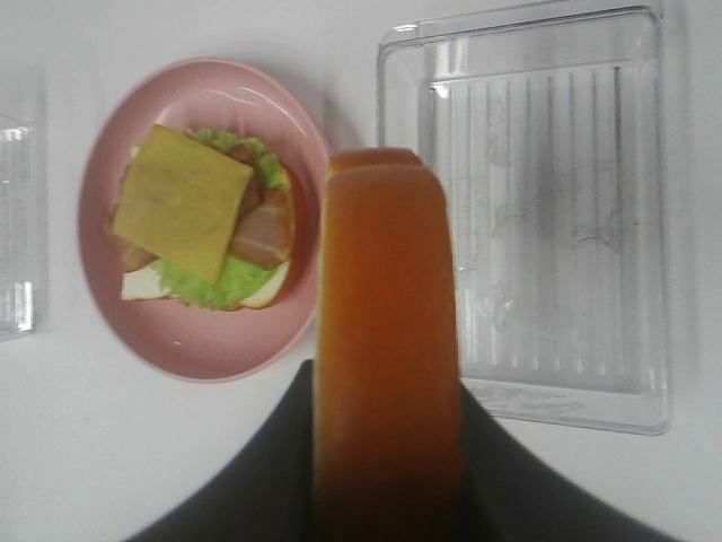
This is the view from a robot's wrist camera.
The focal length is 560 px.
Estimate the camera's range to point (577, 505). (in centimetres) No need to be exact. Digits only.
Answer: 7
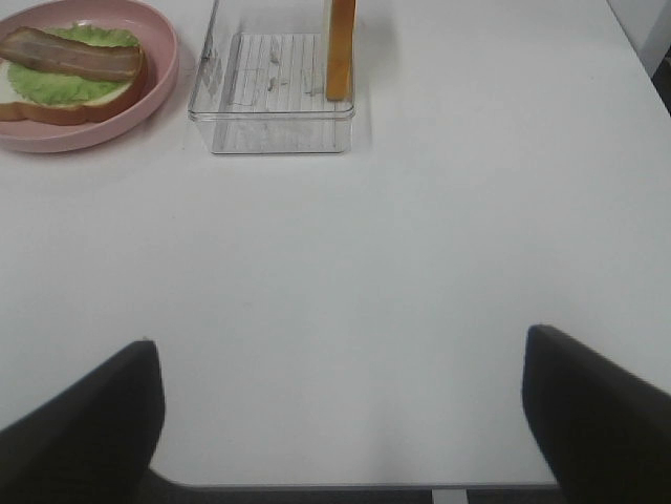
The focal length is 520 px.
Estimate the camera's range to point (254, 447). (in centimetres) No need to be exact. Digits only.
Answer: 31
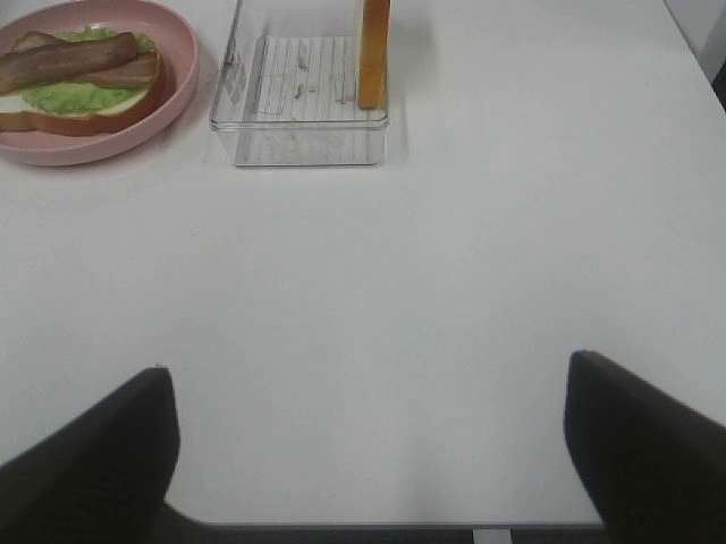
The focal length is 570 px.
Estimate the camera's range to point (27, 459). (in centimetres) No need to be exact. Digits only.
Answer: 8
